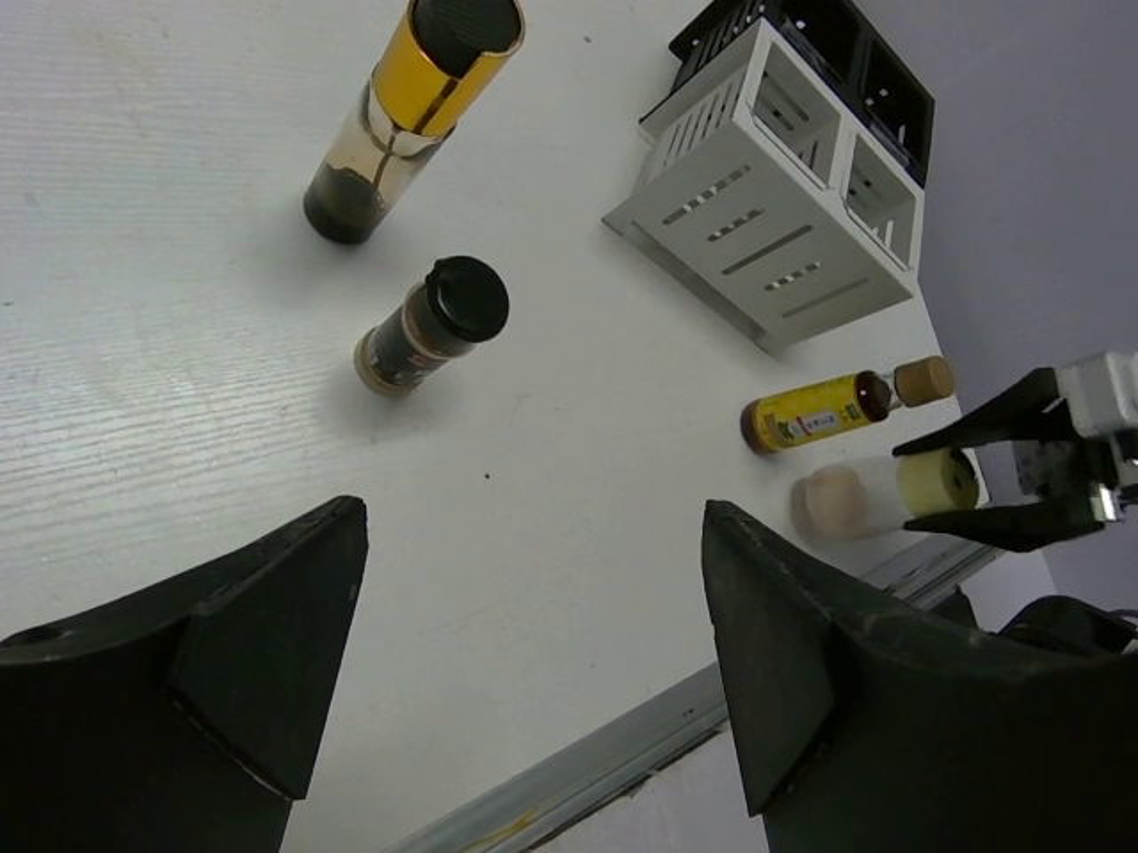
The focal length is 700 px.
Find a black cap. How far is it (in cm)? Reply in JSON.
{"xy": [468, 297], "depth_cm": 31.2}
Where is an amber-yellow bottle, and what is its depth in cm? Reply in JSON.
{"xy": [792, 418], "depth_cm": 51.3}
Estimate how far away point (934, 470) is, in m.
0.467
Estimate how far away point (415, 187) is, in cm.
43.3
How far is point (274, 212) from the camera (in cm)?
38.0
